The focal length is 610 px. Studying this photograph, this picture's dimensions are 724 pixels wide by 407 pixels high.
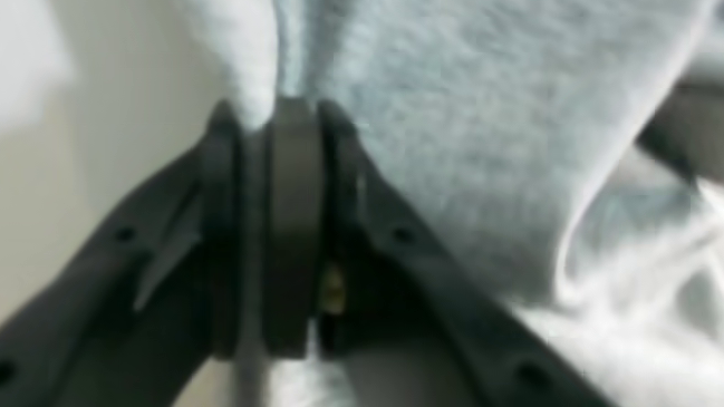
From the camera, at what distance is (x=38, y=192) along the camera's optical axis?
0.362ft

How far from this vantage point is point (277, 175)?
0.300 feet

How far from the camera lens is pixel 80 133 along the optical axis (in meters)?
0.112

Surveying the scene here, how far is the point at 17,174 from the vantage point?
0.358 ft

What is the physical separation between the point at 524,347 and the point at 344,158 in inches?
1.67

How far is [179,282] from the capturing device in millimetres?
82

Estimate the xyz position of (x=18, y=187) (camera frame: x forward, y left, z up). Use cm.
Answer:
(10.9, 6.6, 0.3)

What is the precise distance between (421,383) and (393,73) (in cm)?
6.9

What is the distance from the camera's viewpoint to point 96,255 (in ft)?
0.248

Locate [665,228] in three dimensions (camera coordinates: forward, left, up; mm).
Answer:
(148, -67, -5)

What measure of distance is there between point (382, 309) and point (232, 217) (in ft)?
0.084

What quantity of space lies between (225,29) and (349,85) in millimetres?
29

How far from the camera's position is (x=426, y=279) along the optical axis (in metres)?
0.077

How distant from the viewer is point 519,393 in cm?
6.3

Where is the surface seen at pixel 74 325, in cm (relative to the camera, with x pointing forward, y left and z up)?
(6.4, 3.2, -1.4)

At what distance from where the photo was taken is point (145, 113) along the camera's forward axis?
117mm
